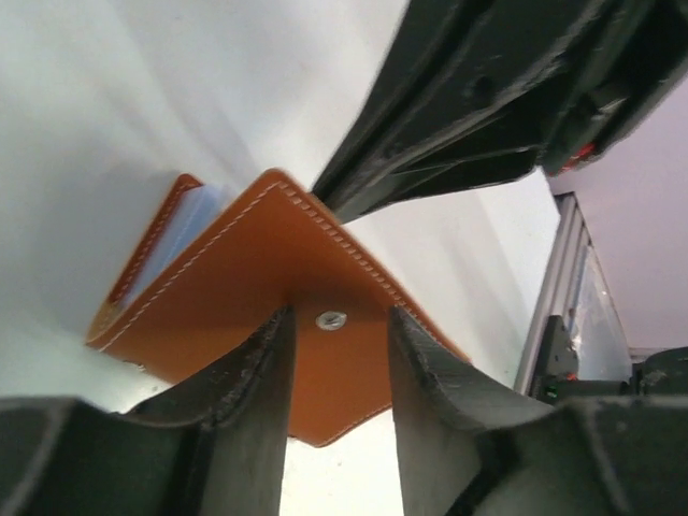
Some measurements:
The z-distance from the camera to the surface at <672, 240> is 0.58 m.
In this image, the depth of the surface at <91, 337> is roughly 0.15 m.
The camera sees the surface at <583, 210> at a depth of 0.61 m.
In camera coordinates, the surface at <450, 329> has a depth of 0.32 m.
